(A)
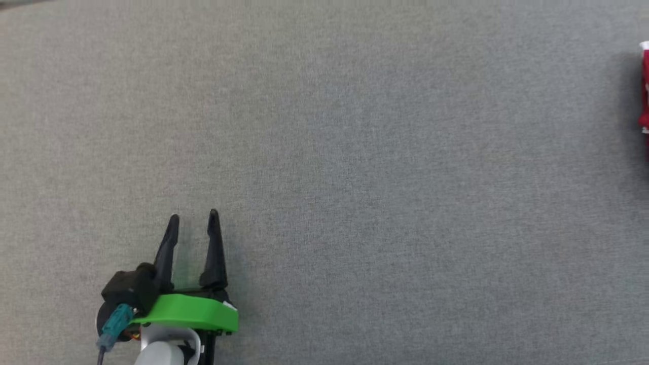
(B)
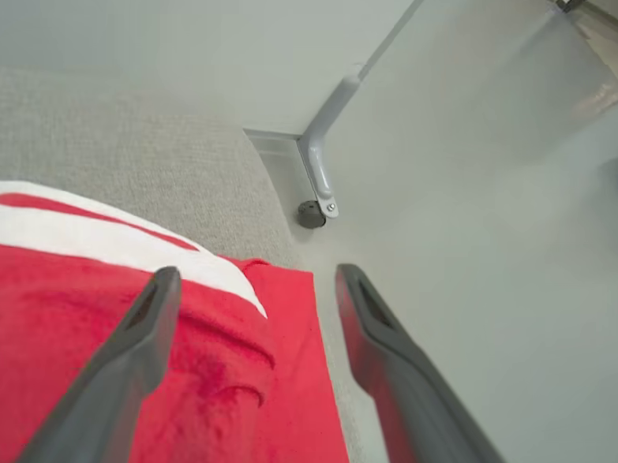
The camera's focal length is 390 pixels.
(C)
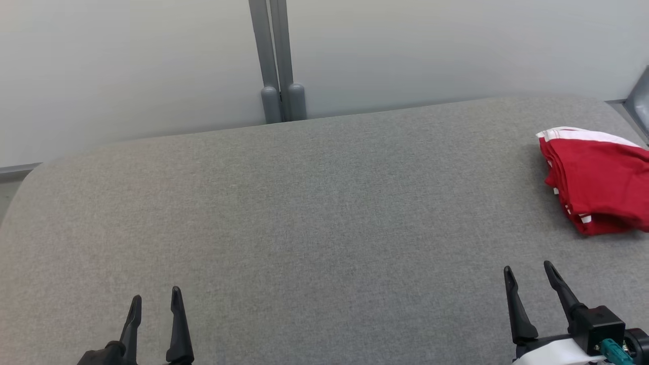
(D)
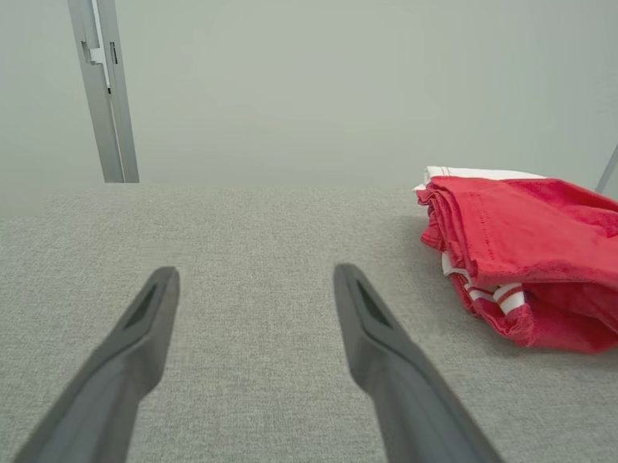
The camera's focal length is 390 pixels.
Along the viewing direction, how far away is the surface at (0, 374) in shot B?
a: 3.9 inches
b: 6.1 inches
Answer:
b
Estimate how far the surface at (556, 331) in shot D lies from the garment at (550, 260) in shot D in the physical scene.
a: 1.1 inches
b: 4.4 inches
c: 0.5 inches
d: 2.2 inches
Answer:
d
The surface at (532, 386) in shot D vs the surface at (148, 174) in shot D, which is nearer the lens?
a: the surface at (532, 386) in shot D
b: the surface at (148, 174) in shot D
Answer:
a
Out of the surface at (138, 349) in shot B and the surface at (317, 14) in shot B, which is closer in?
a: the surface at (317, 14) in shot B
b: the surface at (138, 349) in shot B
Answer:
b
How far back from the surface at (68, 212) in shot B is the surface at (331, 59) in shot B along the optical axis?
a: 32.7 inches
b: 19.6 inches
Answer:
b
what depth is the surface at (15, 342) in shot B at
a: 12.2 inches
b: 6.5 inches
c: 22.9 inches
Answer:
b
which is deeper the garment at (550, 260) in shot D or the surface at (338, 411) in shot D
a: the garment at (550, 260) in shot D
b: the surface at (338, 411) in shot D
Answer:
a
